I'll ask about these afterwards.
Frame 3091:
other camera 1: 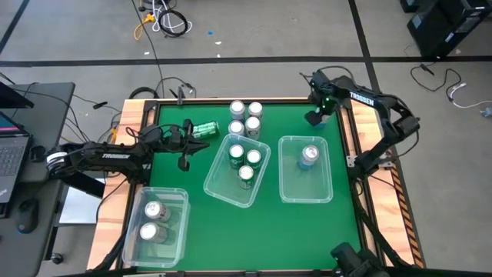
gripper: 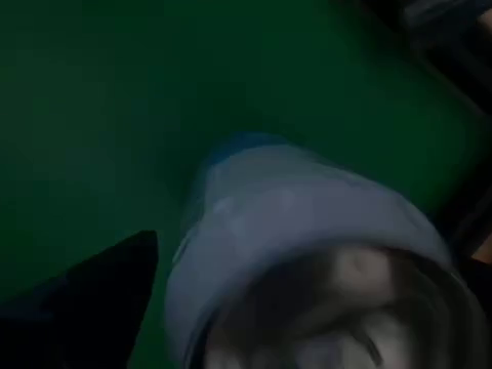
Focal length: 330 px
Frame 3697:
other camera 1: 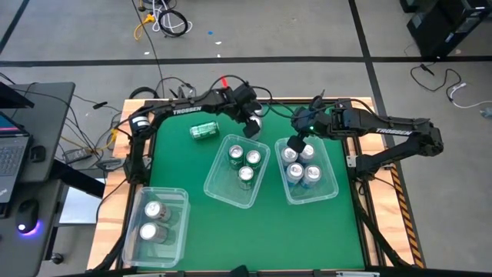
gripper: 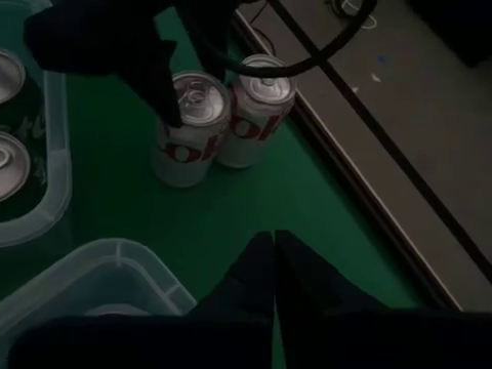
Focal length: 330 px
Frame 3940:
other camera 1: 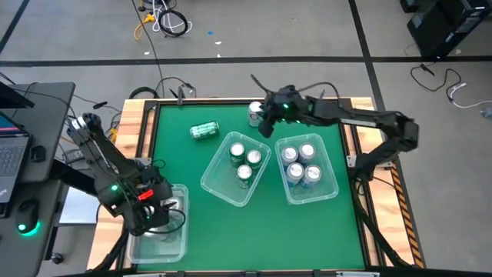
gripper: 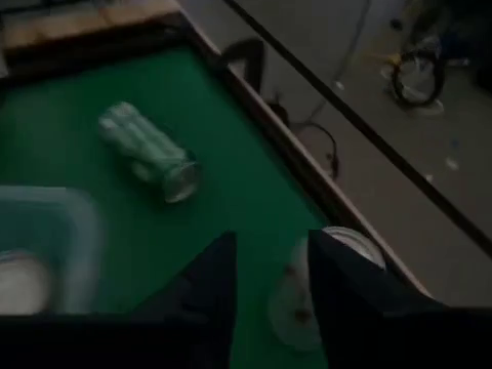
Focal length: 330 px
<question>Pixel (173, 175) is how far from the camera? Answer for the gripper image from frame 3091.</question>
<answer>16.5 centimeters.</answer>
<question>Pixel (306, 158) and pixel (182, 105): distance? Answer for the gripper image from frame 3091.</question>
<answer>6.5 centimeters.</answer>
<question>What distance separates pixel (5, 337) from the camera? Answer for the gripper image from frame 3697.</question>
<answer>16.6 centimeters.</answer>
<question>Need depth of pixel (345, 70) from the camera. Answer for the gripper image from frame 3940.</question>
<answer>205.9 centimeters.</answer>
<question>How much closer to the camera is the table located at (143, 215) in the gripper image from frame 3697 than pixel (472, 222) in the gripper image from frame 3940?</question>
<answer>111.6 centimeters.</answer>
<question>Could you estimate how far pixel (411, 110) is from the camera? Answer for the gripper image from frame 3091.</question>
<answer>17.1 centimeters.</answer>
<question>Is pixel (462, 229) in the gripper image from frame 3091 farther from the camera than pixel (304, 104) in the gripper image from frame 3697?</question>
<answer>Nope.</answer>
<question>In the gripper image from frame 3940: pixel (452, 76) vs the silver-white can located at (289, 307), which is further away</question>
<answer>Pixel (452, 76).</answer>
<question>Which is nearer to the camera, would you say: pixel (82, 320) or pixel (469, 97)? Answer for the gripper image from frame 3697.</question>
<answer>Pixel (82, 320).</answer>
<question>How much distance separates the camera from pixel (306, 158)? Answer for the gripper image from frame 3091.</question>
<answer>16.5 centimeters.</answer>
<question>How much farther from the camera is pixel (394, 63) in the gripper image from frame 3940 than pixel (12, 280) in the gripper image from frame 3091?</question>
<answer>197.3 centimeters.</answer>
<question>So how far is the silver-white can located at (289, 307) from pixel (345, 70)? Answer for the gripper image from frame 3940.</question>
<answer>205.2 centimeters.</answer>
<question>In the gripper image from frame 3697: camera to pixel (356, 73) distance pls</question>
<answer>178.1 centimeters.</answer>
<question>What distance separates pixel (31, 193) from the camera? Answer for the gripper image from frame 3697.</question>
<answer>21.3 centimeters.</answer>
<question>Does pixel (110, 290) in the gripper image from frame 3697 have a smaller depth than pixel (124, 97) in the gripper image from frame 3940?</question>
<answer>Yep.</answer>
